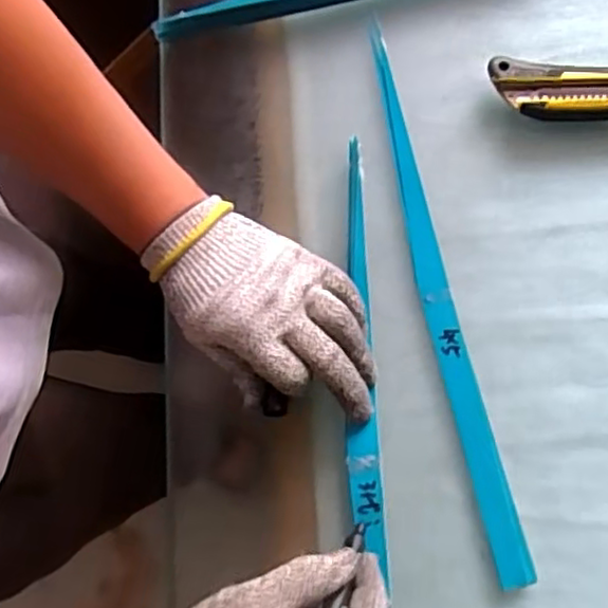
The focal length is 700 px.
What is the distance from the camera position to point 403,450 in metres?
0.46

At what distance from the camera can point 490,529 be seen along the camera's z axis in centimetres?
43.5

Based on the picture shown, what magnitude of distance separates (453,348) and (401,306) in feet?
0.15

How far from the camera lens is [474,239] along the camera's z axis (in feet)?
1.53

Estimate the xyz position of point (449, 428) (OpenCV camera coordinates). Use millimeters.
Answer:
(98, 79, 450)

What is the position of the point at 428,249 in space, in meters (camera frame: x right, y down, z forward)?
(0.086, -0.038, 0.456)

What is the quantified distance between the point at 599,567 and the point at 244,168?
347 mm

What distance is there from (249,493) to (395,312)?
2.775ft

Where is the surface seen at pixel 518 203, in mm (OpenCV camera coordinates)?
(150, -70, 462)

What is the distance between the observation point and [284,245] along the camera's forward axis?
1.428ft

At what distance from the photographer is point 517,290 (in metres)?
0.46

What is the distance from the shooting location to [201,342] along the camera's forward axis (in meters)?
0.43

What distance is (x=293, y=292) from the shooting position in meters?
0.41

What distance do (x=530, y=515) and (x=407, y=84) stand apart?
0.995 ft

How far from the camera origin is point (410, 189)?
1.512 feet

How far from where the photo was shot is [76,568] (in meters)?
1.23
